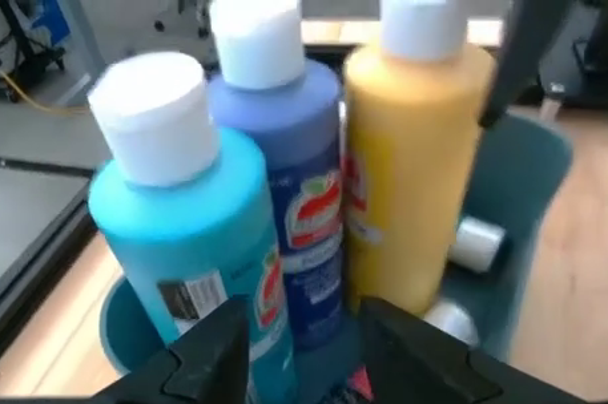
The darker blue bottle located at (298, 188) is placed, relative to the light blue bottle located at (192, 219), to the right in this shot.
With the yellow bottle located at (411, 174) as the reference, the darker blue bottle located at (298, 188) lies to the left in the picture.
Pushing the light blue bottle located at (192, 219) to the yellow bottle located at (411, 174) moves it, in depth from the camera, farther
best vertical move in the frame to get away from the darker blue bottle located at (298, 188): down
